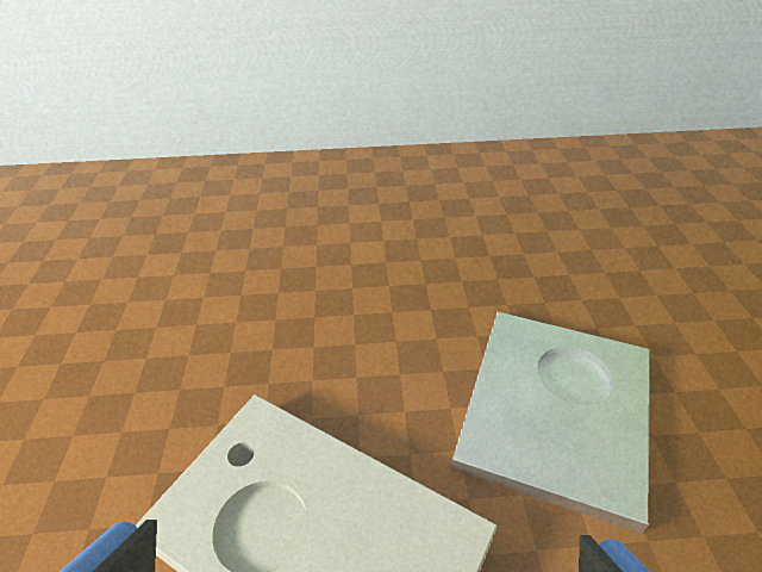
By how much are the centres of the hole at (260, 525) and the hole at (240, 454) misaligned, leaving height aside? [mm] 30 millimetres
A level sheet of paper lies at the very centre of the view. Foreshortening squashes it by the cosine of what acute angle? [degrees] 47°
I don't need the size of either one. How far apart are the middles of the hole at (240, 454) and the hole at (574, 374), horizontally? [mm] 150 millimetres
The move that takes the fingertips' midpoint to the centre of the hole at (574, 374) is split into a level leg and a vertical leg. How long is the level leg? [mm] 141 millimetres
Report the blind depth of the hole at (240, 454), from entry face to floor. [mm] 10 millimetres
